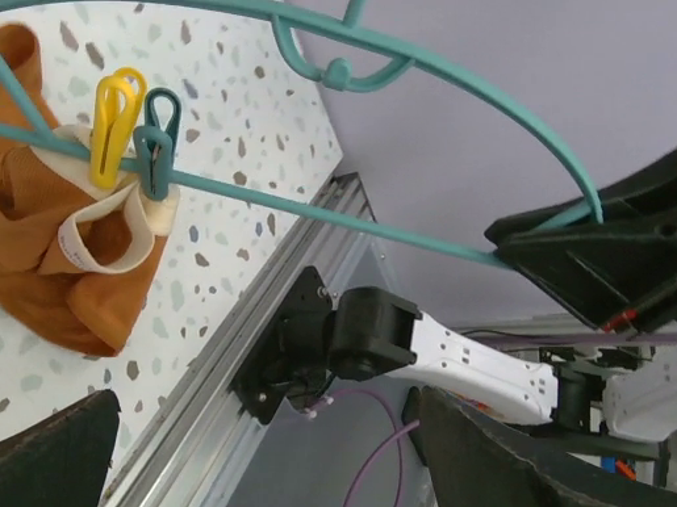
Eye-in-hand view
Q: To slide the garment at 40,272 away from the centre of the photo, which side of it should I push, left or right?
A: right
Q: Would a gripper nudging the garment at 40,272 straight to the image's vertical midline push it right or left?
A: right
Q: Holding the gripper still, which way must the yellow clip at 116,114 be shifted, right or left as the camera sees it, to end up at the gripper?
A: right
